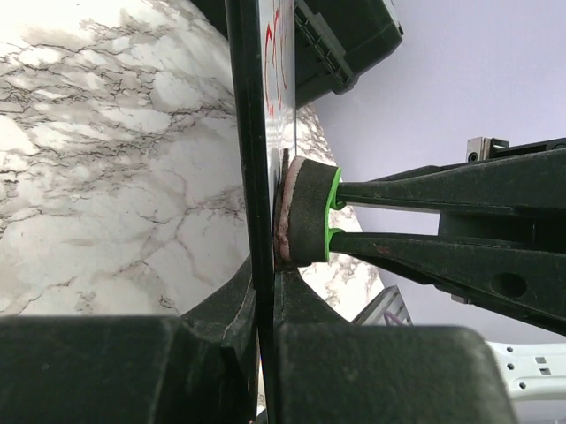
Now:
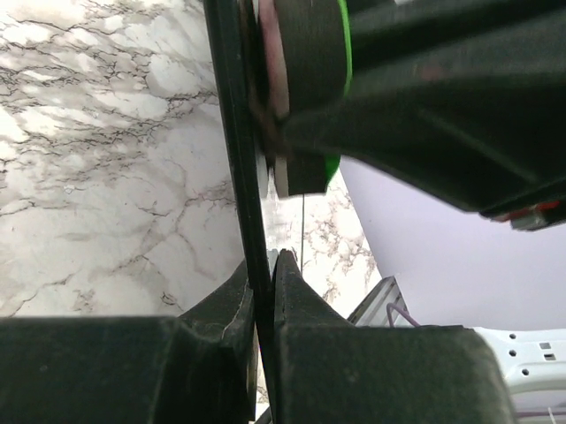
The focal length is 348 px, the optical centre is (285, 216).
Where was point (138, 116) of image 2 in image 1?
[141, 129]
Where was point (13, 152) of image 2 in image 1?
[24, 164]
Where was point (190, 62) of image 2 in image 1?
[193, 78]
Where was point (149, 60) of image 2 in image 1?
[154, 77]
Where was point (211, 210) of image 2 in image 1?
[210, 219]
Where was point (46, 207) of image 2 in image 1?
[53, 214]
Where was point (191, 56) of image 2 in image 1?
[194, 73]
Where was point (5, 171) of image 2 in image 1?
[16, 182]
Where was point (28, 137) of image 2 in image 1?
[38, 150]
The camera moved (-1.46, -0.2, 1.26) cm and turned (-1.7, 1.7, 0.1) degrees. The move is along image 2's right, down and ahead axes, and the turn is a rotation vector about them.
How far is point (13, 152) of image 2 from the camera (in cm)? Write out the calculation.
Same point in image 1: (24, 164)
Lens distortion: small
With the camera's turn undone = (24, 164) rotated by (1.7, -1.7, -0.1) degrees = (6, 153)
Disparity in x = 6 − 13 = -7 px, too small to triangulate
Depth ≈ 20.4 cm
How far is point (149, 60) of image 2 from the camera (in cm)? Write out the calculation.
Same point in image 1: (154, 77)
Lens distortion: small
With the camera's turn undone = (154, 77) rotated by (1.7, -1.7, -0.1) degrees = (140, 63)
Disparity in x = 140 − 149 = -9 px, too small to triangulate
Depth ≈ 33.2 cm
